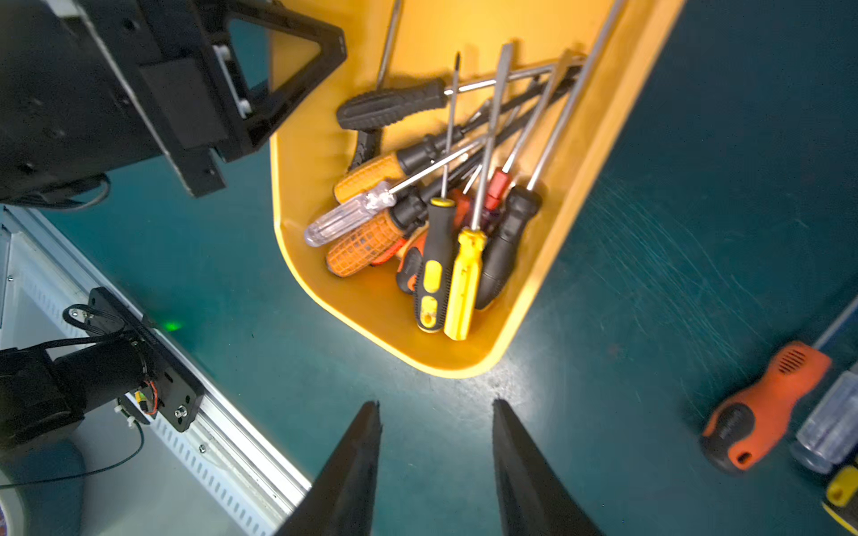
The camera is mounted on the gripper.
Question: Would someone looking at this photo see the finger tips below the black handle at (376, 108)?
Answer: yep

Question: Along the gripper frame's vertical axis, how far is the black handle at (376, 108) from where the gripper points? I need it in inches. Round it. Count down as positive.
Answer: -3

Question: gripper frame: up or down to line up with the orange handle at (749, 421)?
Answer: down

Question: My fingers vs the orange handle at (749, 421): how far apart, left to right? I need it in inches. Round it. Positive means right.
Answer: +7

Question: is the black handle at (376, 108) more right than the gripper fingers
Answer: nope

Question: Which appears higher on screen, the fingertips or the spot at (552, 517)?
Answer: the fingertips

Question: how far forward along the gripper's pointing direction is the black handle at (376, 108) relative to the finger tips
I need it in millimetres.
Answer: 141

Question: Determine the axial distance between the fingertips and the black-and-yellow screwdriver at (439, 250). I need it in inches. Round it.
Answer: 4

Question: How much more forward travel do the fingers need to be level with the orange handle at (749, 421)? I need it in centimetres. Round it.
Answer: 6

